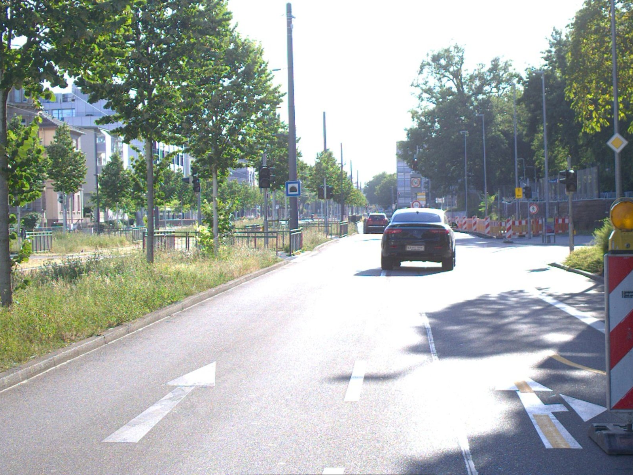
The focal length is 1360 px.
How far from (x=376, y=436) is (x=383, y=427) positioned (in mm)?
405

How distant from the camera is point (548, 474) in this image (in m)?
8.17

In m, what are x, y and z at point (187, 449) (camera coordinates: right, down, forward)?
(-0.86, 1.40, 9.03)

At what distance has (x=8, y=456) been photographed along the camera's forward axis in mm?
8808

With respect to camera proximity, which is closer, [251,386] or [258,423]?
[258,423]

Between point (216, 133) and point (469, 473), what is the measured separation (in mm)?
28419

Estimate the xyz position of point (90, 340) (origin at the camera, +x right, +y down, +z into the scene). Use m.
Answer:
(-2.59, 1.17, 15.55)

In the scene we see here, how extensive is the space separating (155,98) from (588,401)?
16846mm

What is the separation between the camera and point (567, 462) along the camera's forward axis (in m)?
8.67

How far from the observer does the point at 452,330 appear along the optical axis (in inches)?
722

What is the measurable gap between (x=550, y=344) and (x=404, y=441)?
289 inches

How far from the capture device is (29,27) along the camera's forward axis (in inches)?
636

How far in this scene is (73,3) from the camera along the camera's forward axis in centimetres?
1762

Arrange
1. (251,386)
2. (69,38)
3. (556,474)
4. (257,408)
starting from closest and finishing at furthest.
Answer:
(556,474) < (257,408) < (251,386) < (69,38)

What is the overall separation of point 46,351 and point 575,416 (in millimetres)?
5770

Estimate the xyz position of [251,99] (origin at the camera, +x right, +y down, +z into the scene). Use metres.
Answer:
(-1.75, -3.70, 36.70)

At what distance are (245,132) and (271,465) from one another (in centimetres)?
2803

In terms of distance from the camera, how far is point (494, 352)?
15.2m

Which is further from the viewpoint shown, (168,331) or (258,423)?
(168,331)

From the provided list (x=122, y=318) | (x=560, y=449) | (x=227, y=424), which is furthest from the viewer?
(x=122, y=318)

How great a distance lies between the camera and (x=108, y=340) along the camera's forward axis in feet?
50.8

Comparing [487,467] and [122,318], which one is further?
[122,318]

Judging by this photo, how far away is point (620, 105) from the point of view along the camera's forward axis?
126 ft
